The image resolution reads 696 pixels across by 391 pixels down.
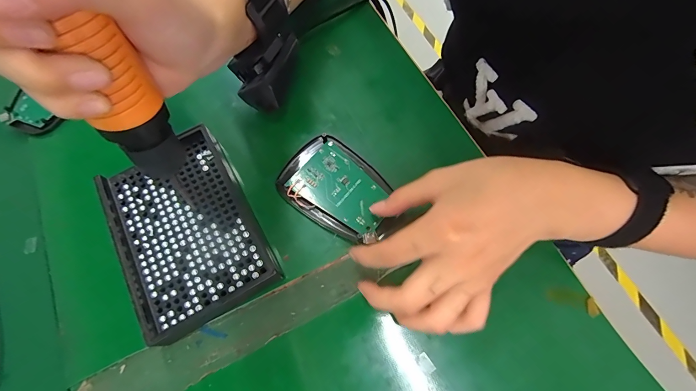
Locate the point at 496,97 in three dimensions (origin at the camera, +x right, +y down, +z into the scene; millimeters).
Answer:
(119, -78, 264)

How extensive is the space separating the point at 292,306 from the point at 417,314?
0.089 meters

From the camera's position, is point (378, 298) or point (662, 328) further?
point (662, 328)

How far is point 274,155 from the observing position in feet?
0.987

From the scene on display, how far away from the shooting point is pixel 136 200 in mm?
253

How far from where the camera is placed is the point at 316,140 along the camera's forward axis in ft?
0.910

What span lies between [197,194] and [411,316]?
0.178m

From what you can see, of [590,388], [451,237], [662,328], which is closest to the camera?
[451,237]

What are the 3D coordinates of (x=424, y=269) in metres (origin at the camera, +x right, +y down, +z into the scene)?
(0.044, 0.043, 0.190)

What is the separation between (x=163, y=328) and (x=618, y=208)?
297 mm

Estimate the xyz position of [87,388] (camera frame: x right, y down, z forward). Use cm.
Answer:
(-17.3, 12.8, 22.0)

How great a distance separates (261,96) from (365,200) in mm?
116

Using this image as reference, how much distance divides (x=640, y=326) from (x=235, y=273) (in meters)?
1.407

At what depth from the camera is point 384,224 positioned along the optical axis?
24.3 centimetres

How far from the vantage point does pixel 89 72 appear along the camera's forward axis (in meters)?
0.127

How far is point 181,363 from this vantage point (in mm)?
225

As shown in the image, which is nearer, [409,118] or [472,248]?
[472,248]

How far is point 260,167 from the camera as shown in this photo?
301 mm

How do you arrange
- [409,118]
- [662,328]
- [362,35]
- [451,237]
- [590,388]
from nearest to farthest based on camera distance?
[451,237] < [590,388] < [409,118] < [362,35] < [662,328]

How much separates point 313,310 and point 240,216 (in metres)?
0.087

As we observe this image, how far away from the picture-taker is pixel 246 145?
0.983 ft

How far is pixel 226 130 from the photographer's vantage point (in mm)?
292

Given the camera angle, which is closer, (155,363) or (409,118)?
(155,363)
